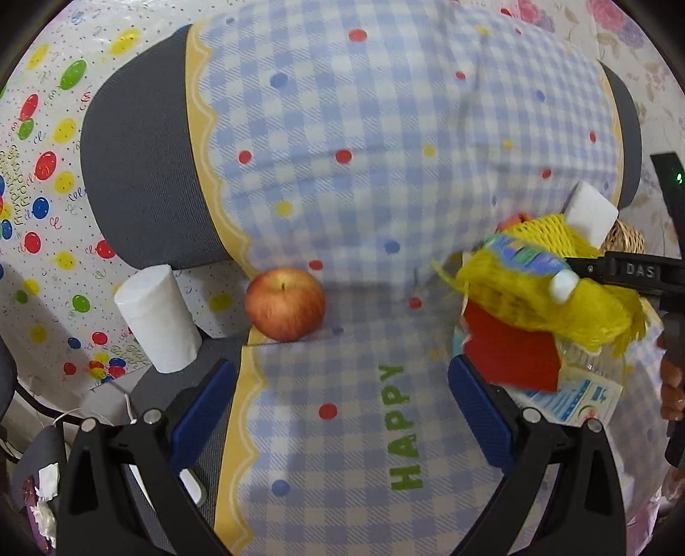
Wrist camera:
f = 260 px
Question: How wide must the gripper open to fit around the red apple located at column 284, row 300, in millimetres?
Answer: It's about 79 millimetres across.

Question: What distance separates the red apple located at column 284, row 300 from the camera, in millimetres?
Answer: Depth: 244 millimetres.

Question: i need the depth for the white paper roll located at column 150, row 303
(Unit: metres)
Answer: Close to 0.207 metres.

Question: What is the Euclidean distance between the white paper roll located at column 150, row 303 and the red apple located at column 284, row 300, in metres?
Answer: The distance is about 0.136 metres.

